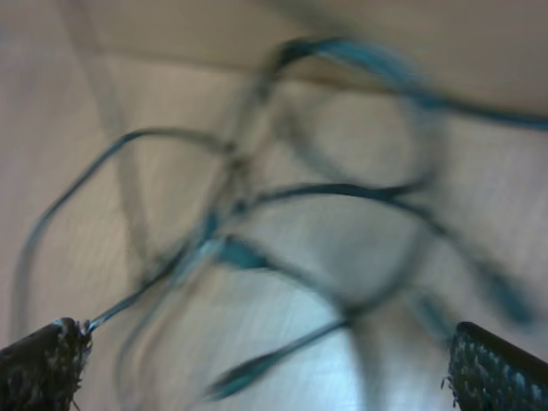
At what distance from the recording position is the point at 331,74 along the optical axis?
8.80 inches

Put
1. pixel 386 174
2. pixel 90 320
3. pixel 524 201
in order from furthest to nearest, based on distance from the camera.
pixel 90 320 > pixel 386 174 > pixel 524 201

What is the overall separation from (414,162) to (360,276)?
0.219ft

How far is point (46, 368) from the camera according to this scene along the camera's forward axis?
0.076m

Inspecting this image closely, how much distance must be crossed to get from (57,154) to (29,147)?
1.95 inches

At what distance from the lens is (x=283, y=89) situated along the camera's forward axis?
0.240 metres

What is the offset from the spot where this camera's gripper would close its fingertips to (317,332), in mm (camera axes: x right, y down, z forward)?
(24, 34, 104)

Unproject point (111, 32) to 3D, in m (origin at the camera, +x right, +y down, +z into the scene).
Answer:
(-0.131, -0.140, 0.295)

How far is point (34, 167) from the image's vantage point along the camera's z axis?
350mm

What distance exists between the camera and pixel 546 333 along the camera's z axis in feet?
0.515

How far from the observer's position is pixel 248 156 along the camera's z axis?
0.793 feet

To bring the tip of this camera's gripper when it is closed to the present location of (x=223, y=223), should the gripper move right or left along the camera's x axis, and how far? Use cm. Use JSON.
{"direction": "left", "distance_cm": 3.2}

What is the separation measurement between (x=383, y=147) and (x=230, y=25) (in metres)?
0.115

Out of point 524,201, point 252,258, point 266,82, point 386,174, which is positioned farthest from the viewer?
point 266,82

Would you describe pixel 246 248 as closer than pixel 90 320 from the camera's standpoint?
Yes

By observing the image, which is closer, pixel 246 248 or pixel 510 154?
pixel 510 154

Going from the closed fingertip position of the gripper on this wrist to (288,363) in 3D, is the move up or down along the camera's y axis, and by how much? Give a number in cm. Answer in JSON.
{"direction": "down", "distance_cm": 5.2}

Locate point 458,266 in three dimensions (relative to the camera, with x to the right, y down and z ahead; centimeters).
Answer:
(8.8, 2.9, 17.6)

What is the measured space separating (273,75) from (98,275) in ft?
0.646

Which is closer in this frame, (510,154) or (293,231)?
(510,154)

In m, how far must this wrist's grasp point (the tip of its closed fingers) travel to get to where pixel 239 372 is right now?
0.137

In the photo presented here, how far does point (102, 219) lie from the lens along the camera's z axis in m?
0.292

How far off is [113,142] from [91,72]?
8.6 centimetres

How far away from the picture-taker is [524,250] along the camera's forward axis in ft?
0.545

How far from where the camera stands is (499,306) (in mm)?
166

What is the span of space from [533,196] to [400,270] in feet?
0.226

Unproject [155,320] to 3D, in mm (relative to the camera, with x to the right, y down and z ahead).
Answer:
(-79, 77, 249)
